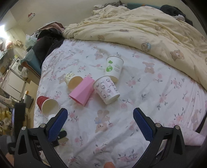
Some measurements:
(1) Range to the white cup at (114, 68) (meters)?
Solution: roughly 0.266 meters
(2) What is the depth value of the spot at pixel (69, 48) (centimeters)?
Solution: roughly 57.5 centimeters
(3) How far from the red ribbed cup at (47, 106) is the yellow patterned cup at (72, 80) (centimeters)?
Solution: roughly 15.8 centimeters
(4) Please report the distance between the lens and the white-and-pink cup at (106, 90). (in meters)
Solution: roughly 0.228 meters
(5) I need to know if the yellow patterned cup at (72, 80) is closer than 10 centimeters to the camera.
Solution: no
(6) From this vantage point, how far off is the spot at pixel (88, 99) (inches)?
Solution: roughly 11.4 inches
